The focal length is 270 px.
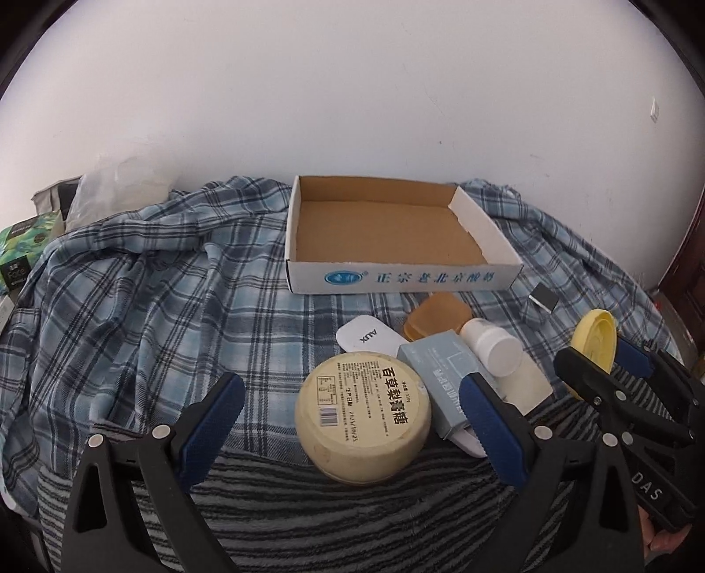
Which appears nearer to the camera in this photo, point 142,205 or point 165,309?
point 165,309

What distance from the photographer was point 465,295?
0.788 ft

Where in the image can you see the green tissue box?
(27,247)

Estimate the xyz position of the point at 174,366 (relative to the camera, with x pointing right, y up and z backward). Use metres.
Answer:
(-0.127, -0.050, -0.159)

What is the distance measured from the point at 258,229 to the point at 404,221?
0.611 feet

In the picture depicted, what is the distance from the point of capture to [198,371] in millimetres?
151

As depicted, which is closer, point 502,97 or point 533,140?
point 502,97

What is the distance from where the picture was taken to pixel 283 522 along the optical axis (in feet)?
0.287

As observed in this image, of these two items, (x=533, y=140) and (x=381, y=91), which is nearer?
(x=381, y=91)

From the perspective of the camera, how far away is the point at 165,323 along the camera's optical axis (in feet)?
0.627

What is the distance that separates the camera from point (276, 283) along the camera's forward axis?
24.0cm

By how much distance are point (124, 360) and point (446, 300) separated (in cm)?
25.7

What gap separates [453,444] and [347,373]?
8.3 centimetres

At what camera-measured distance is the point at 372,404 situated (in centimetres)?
11.6

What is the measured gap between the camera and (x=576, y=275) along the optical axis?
27.3cm

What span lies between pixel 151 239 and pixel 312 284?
0.185m

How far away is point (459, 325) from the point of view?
7.16 inches

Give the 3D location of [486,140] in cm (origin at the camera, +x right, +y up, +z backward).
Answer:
(26.0, 30.4, -41.3)
